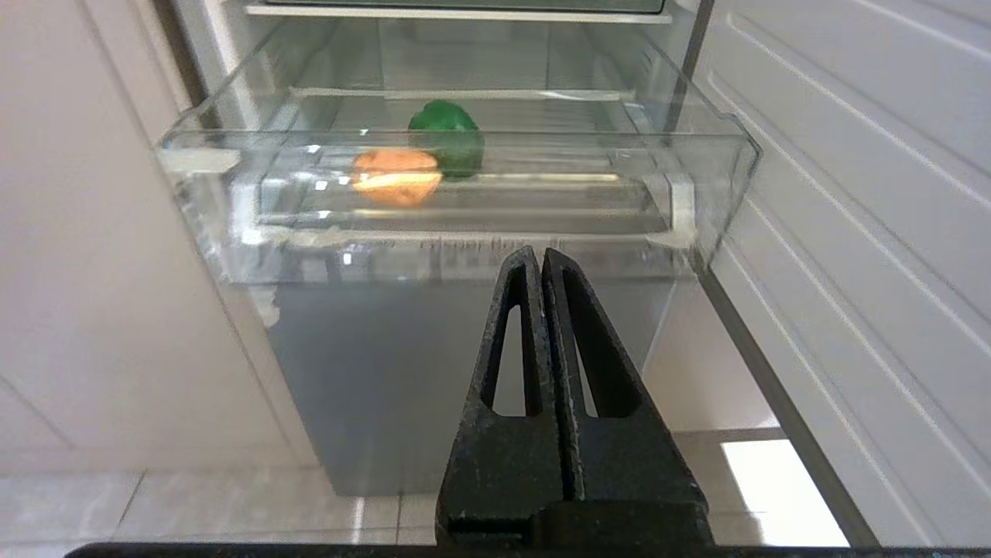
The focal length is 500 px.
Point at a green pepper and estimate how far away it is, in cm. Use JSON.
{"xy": [442, 146], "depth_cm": 38.8}
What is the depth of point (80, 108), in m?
0.596
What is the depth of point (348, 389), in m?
0.863
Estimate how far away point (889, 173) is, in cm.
29.4
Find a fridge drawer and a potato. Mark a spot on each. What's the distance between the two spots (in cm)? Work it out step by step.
Fridge drawer: pixel (607, 180), depth ≈ 41.9 cm
Potato: pixel (390, 165), depth ≈ 39.1 cm
Offset across the image ≈ 17.5 cm
Depth offset = 41.9 - 39.1 = 2.8 cm
Straight-line distance = √(offset across the image² + depth offset²) = √(17.5² + 2.8²) = 17.7 cm
